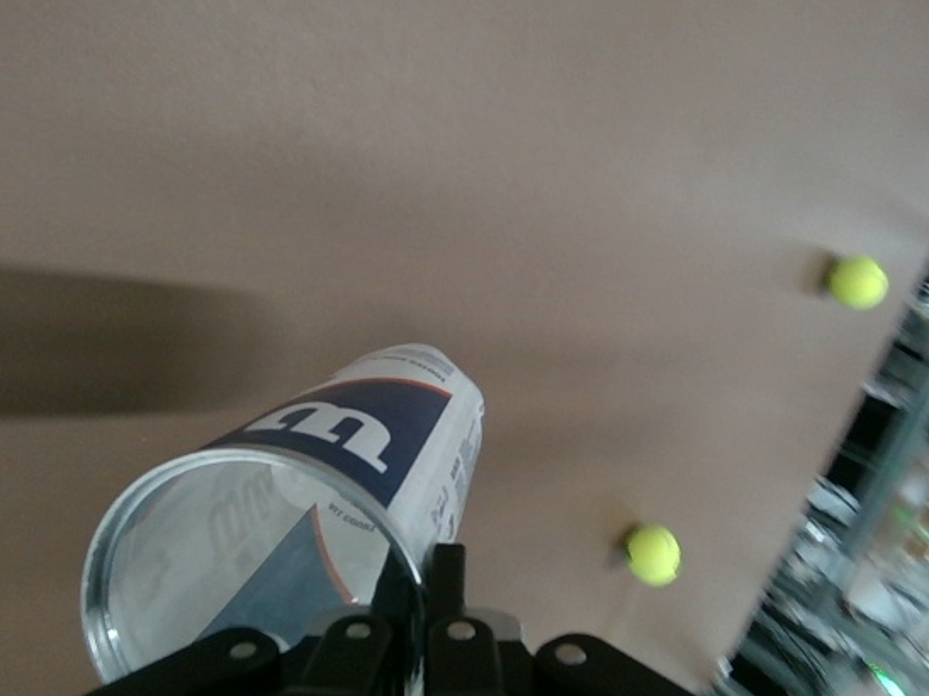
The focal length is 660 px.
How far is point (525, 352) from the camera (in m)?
0.563
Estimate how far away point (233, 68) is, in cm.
33.3
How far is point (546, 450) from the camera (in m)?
0.640
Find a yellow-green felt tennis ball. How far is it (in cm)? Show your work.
Location: (653, 545)
Opposite edges: (650, 525), (658, 587)
Span in pixels = sqrt((658 - 650)**2 + (587 - 525)**2) = 63 px
Actual span ~ 7.6 cm
Distance from the camera = focal length * actual span / span in pixels = 660 * 7.6 / 63 = 79.6 cm
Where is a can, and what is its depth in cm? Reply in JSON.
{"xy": [316, 508], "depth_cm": 22.1}
